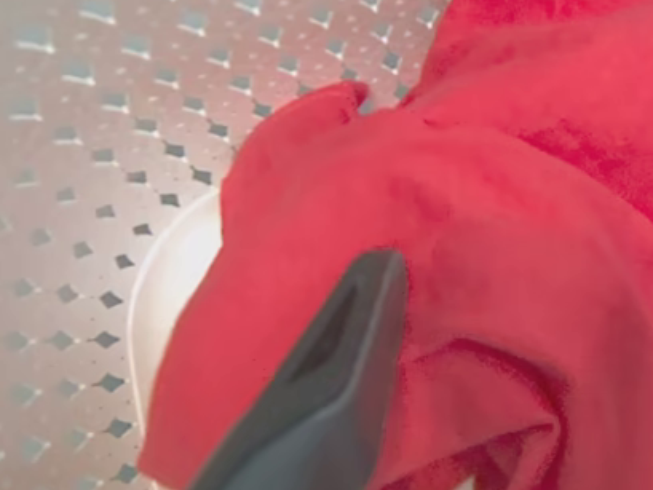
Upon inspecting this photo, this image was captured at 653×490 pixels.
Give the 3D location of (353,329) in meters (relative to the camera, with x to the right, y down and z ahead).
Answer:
(0.003, 0.010, 0.096)

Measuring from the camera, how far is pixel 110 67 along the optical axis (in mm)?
176

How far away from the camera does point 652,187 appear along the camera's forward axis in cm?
12.8

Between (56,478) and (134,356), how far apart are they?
0.042 m

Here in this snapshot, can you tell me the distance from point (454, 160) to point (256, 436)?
5.6 centimetres

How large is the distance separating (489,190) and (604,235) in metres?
0.019

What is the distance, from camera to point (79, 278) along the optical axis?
213mm

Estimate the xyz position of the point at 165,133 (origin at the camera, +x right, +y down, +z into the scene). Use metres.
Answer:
(-0.035, -0.026, 0.201)

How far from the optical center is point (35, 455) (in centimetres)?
19.5

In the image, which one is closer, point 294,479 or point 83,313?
point 294,479

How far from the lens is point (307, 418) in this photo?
0.085 meters

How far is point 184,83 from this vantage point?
0.621ft

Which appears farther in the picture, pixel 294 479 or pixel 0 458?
pixel 0 458

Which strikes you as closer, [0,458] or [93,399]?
[0,458]

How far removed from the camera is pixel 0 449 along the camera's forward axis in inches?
7.33

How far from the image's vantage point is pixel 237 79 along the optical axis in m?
0.193

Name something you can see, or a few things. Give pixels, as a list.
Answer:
- clothing (583, 146)

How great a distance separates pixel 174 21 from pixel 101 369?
95 millimetres
